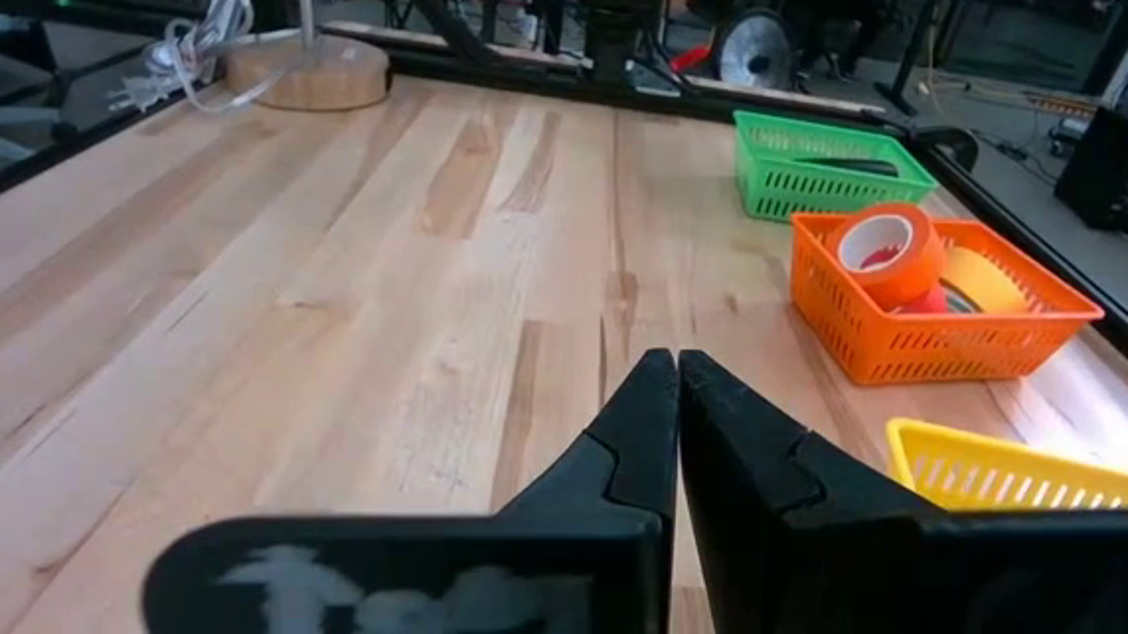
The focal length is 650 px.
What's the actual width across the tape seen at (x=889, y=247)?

5.2 cm

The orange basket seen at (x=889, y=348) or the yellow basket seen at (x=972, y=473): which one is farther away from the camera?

The orange basket

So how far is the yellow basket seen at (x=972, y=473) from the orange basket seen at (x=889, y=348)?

9.4 cm

